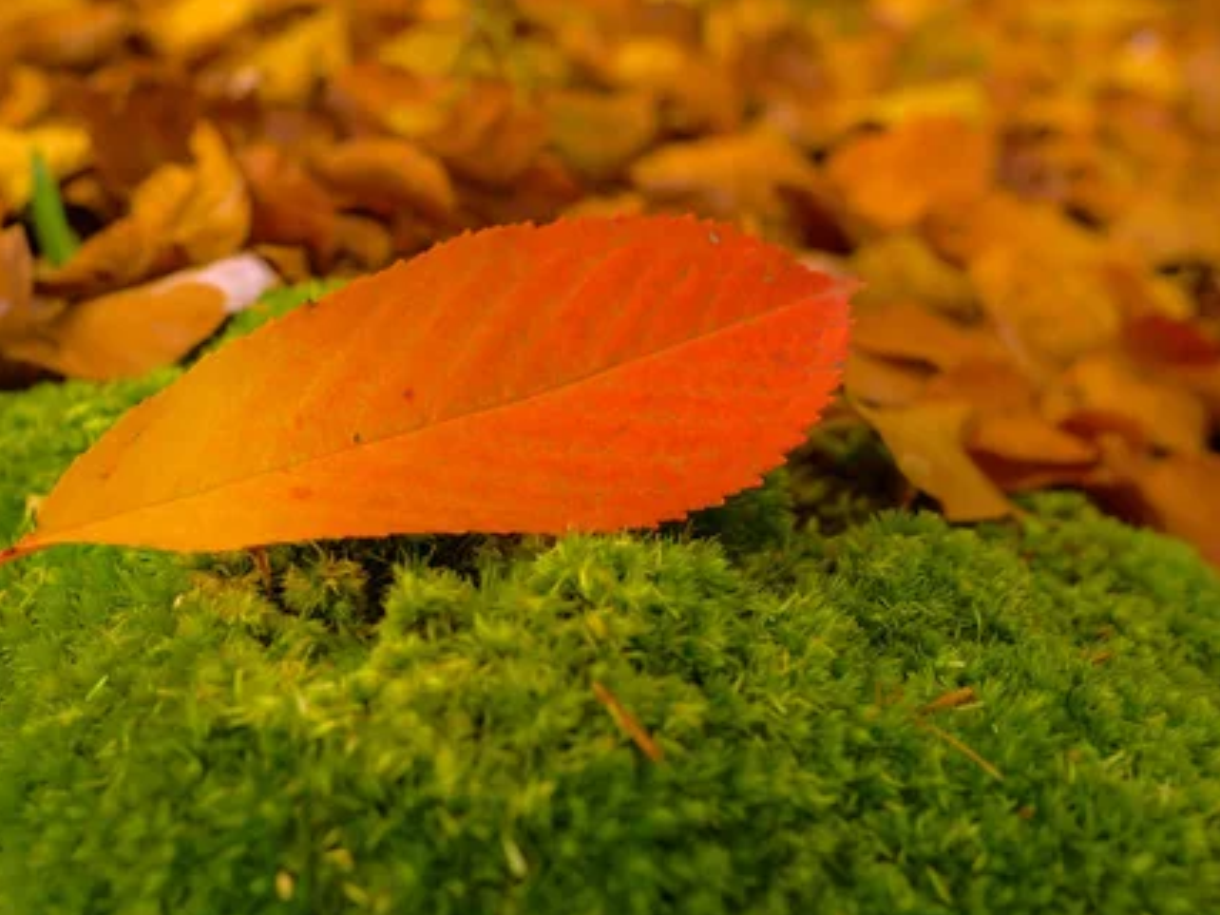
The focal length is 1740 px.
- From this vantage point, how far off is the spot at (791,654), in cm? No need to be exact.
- 17 centimetres
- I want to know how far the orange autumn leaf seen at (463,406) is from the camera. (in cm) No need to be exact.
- 17 centimetres
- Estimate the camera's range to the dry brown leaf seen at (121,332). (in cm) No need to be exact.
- 24 centimetres
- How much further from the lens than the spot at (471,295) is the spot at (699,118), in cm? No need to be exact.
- 17 centimetres
